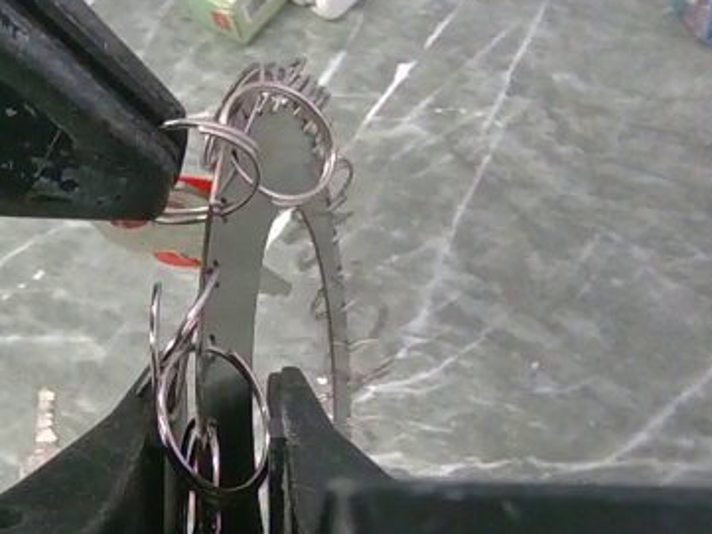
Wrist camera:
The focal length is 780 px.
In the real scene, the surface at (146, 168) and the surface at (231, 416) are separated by 4 cm, point to point.
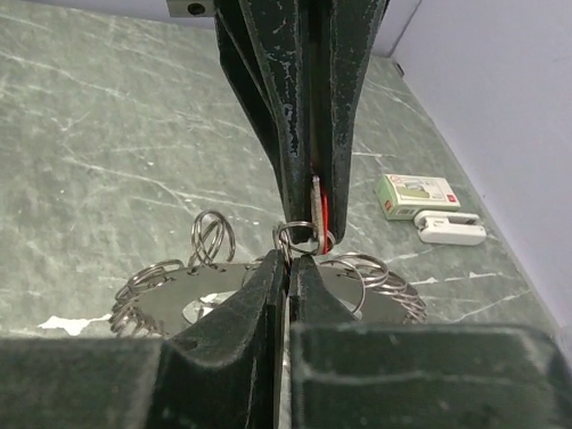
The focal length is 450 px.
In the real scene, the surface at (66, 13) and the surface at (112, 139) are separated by 26 cm, point to point.
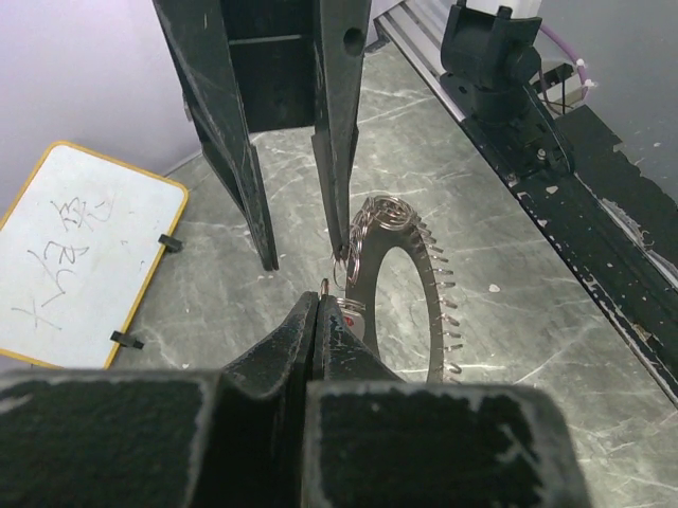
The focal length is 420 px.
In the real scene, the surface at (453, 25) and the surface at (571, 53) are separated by 20 cm, point to point.
